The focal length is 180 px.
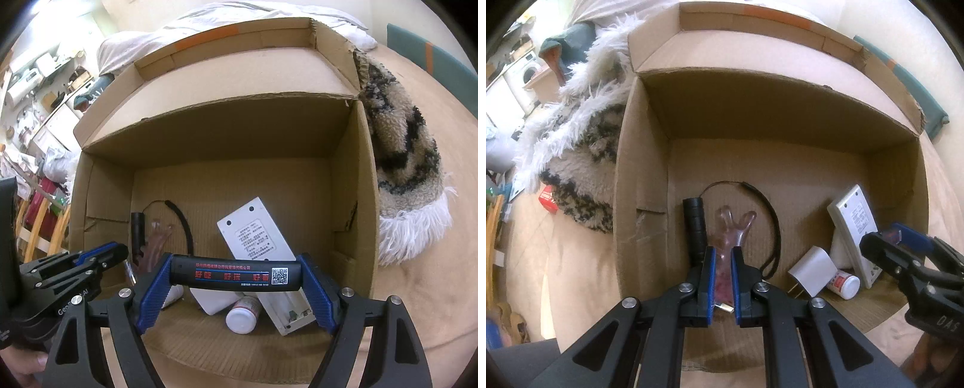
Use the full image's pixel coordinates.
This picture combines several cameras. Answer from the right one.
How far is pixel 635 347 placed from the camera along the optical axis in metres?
0.05

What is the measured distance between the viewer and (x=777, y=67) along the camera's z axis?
0.306 feet

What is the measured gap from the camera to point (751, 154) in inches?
7.45

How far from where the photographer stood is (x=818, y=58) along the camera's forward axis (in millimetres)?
134

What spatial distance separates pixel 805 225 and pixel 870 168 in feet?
0.47

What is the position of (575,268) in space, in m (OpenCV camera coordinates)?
(-0.185, 0.083, 0.164)

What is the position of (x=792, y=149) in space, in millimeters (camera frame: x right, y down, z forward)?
(79, -61, 193)

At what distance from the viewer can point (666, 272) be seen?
16.6 cm

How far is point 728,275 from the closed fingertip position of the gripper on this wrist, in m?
0.04

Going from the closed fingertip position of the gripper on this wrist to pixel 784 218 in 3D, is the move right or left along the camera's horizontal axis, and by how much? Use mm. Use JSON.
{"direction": "right", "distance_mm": 65}

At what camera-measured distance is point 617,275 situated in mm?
76

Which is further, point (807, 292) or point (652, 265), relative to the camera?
point (807, 292)

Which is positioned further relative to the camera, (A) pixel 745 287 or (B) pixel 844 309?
(B) pixel 844 309

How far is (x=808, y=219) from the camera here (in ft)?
0.62

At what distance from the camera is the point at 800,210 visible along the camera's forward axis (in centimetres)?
19.0

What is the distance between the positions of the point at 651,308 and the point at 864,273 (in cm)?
21.0

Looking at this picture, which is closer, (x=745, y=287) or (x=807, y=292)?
(x=745, y=287)

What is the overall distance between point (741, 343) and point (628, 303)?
9.1cm

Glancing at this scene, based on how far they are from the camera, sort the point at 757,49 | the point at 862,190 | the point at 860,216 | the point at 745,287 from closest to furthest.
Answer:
the point at 745,287 → the point at 757,49 → the point at 860,216 → the point at 862,190

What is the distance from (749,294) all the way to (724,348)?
6.8cm

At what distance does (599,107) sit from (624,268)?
0.483 ft

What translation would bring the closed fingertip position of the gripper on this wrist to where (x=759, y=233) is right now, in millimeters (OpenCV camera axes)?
(37, -3, 54)

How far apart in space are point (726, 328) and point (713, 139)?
0.18 m

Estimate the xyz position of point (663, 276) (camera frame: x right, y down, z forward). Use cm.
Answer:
(-5.5, 6.8, 15.4)

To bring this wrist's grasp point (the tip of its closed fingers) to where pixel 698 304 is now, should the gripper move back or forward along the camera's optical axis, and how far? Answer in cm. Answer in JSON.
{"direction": "back", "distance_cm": 6.1}

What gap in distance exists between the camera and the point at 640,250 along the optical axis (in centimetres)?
10.6

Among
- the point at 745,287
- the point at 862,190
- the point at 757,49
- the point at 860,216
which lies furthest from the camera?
the point at 862,190
